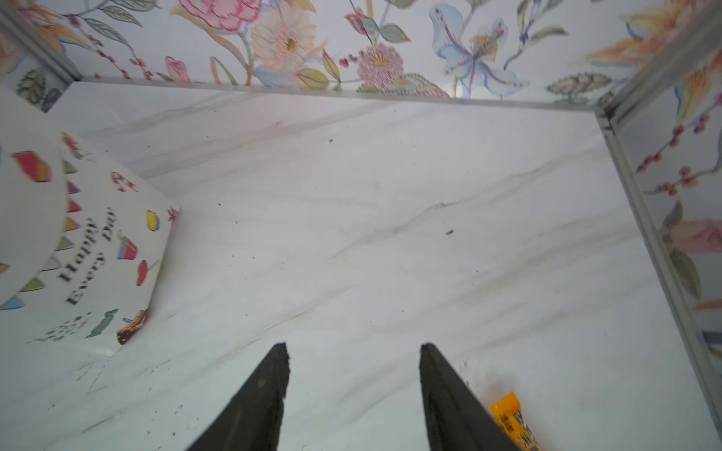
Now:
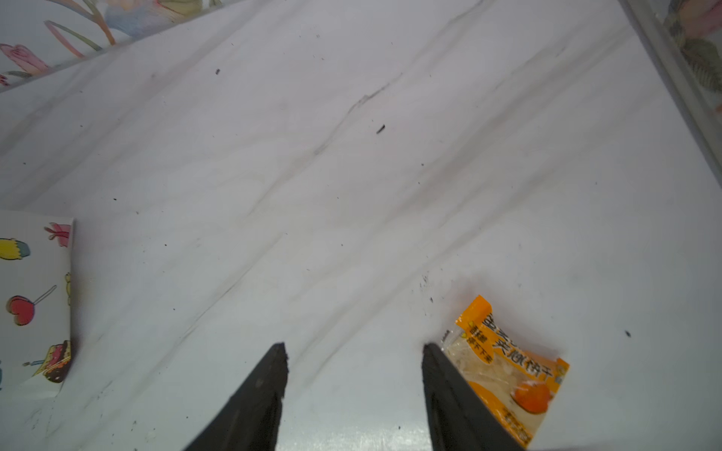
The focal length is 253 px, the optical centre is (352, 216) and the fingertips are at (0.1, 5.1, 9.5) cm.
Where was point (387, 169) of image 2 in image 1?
[448, 264]
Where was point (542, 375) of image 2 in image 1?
out of view
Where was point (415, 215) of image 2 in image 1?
[465, 309]
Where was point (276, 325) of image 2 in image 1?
[333, 359]
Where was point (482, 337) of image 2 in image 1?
[510, 427]
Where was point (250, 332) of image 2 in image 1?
[310, 358]
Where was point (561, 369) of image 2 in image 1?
out of view
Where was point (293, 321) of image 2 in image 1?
[348, 361]
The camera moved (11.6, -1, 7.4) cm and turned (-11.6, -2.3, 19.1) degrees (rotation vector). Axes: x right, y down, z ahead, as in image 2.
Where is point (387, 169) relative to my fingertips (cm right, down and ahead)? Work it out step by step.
Match in image 1: (448, 264)
Lens distortion: small
Corrected for the turn = (448, 264) rotated by (11.6, 2.3, -19.1) degrees = (461, 178)
Parallax in x = 461 − 387 = 74 px
Pixels from centre = 461 − 352 = 109 px
Depth = (focal length × move right − pixels from centre × move ahead) ÷ parallax = (253 × 11.6 − 109 × 7.4) ÷ 74 = (2934.8 − 806.6) ÷ 74 = 2128.2 ÷ 74 = 28.8 cm
Right of the camera ≈ 3.9 cm
Down from the camera ≈ -4.9 cm
From the fingertips = (right, down, depth) − fingertips = (3.9, -4.9, 28.8) − (0.1, 5.1, 9.5) = (3.8, -10.0, 19.3) cm
Would closing now pinch that exact spot? no
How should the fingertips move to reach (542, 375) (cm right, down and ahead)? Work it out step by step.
Match in image 1: out of view, so can't triangulate
Depth by eye ≈ 19.6 cm
Right of the camera ≈ 14.8 cm
Down from the camera ≈ 11.6 cm
From the fingertips = (right, down, depth) − fingertips = (14.8, 11.6, 19.6) − (0.1, 5.1, 9.5) = (14.7, 6.5, 10.1) cm
Would closing now pinch that exact spot? no
